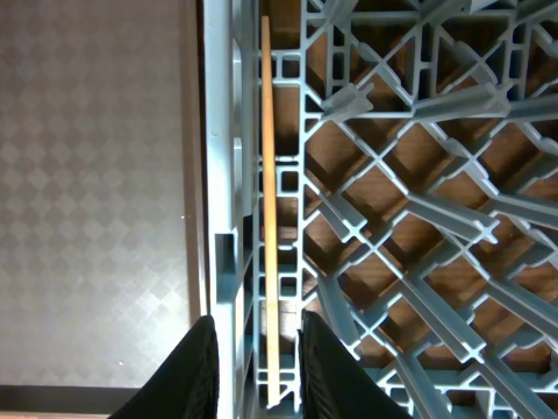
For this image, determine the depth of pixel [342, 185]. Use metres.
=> I'd say 0.231 m.
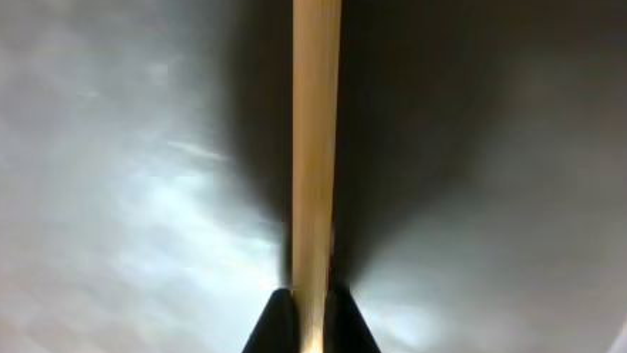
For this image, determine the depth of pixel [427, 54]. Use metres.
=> I'd say 0.076 m.
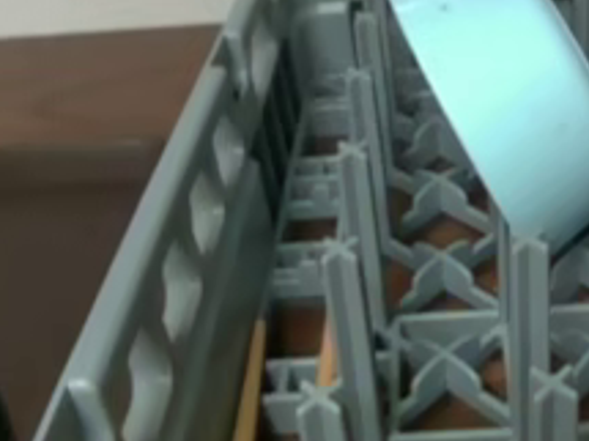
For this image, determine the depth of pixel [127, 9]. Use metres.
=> I'd say 0.620 m.
